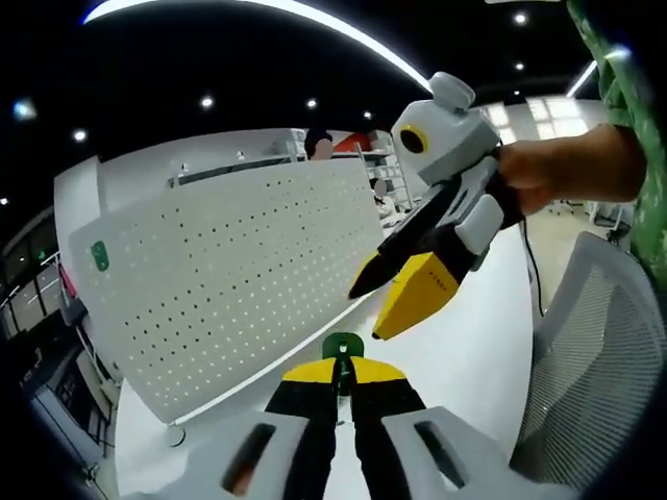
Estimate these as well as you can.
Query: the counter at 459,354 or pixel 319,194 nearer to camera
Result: counter at 459,354
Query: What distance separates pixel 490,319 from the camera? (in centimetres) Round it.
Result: 32
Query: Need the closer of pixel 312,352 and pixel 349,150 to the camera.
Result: pixel 312,352
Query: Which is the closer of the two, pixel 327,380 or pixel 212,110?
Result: pixel 327,380
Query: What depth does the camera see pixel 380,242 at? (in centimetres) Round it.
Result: 64
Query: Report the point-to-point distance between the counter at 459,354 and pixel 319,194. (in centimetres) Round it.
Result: 42
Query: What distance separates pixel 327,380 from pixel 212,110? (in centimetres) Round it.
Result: 328
